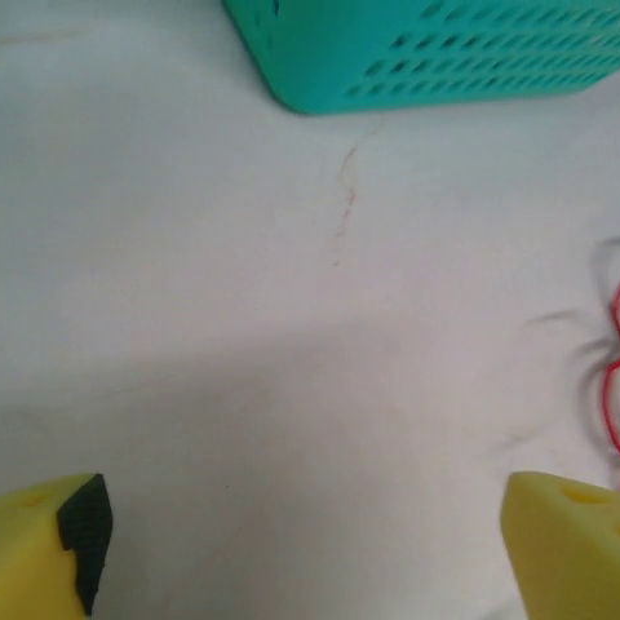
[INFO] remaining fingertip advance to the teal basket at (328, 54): 10 cm.
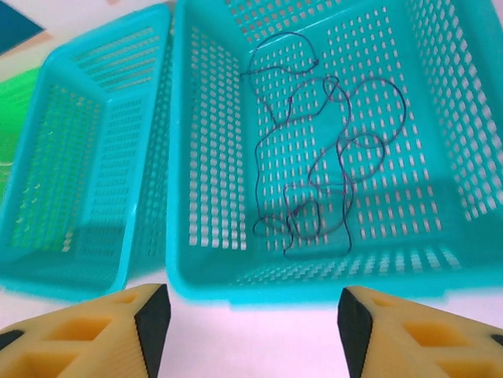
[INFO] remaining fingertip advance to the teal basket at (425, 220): 16 cm.
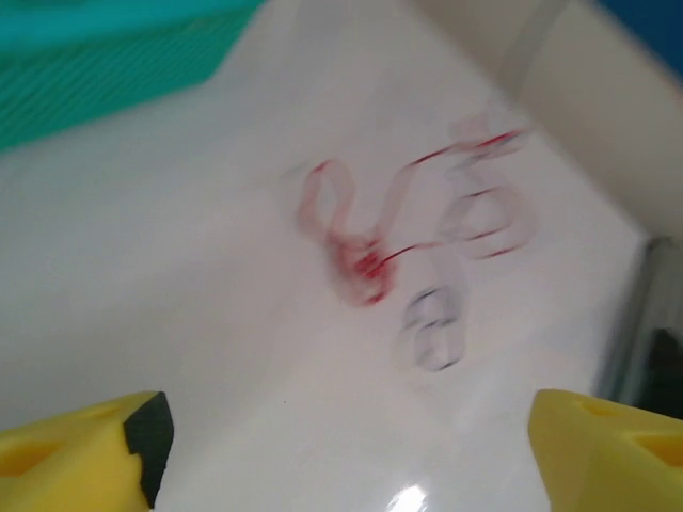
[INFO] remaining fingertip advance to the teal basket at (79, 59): 15 cm.
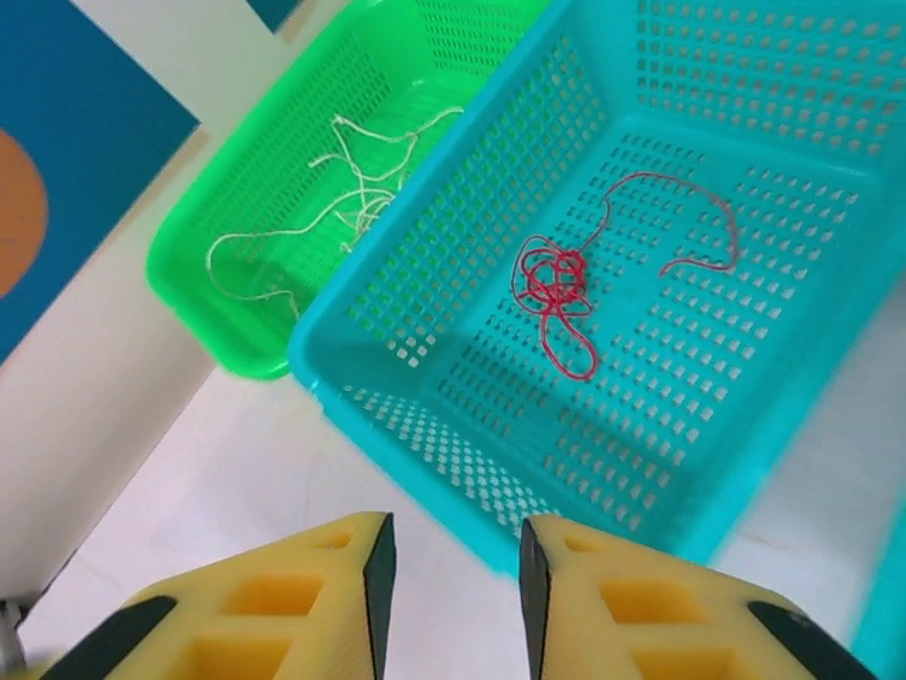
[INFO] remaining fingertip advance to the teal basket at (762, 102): 32 cm.
